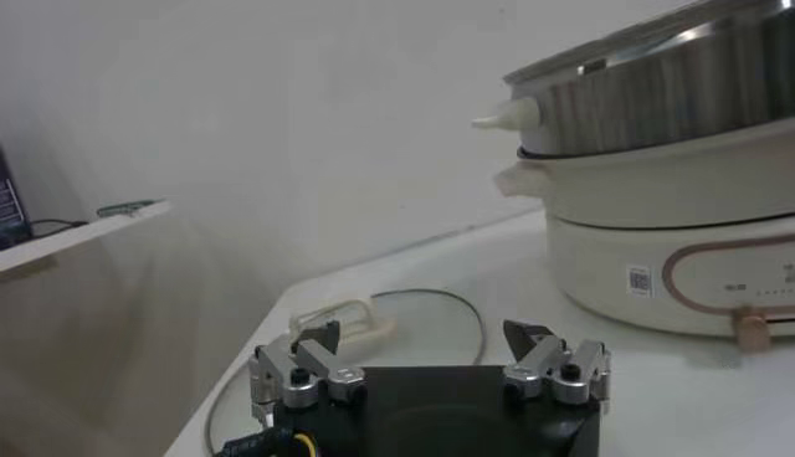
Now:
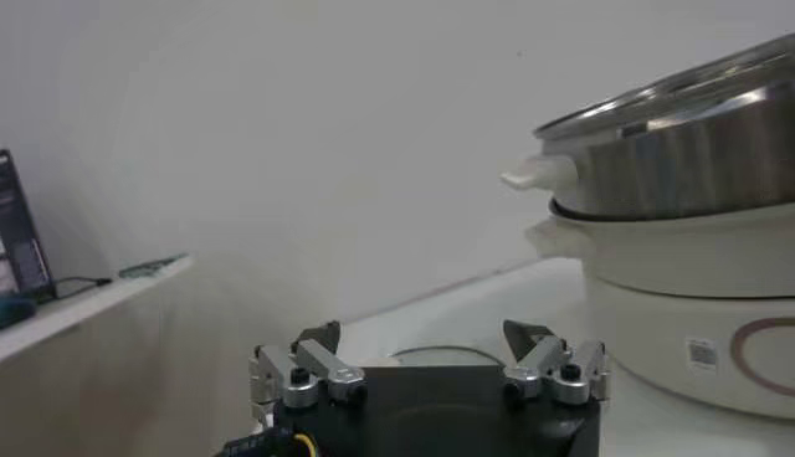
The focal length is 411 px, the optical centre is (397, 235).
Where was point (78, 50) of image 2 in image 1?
out of view
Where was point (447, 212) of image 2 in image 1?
[426, 167]
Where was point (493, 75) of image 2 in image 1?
[477, 29]
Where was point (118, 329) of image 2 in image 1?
[98, 275]
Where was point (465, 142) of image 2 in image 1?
[446, 97]
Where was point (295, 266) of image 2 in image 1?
[274, 216]
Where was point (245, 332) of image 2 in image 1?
[225, 280]
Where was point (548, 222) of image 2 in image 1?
[514, 167]
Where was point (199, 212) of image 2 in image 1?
[178, 160]
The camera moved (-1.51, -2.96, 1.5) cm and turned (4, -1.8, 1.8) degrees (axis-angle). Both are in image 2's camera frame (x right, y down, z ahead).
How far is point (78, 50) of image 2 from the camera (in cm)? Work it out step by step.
Match in image 1: out of view, so can't triangulate
Estimated depth ≈ 67.4 cm
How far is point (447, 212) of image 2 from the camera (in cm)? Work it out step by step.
Match in image 1: (426, 167)
Lens distortion: small
Without the rotation = (426, 167) rotated by (-4, 1.8, -1.8) degrees = (437, 195)
Disparity in y = 195 - 212 = -17 px
Pixels from centre = 195 - 235 = -40 px
Depth = (focal length * move down - pixels from centre * move ahead) / disparity = (411 * (-2.96) - (-40) * 1.5) / (-17) = (-1216.56 - (-60)) / (-17) = -1156.56 / (-17) = 68.0 cm
